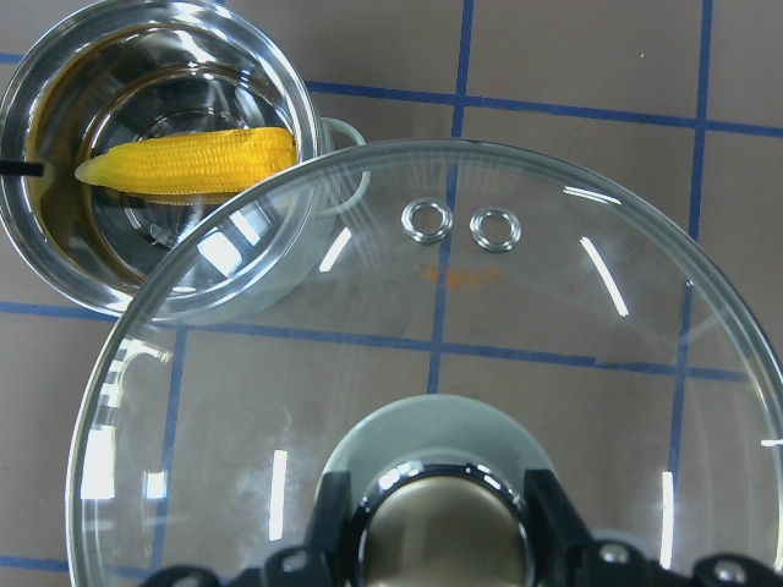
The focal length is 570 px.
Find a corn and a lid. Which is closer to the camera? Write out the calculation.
Corn: pixel (175, 168), depth ≈ 44.6 cm
Lid: pixel (208, 410), depth ≈ 24.3 cm
Compare the depths: 24.3 < 44.6
Closer to the camera: lid
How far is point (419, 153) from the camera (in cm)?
22.3
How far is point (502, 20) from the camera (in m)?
0.54
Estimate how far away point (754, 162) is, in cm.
54.3
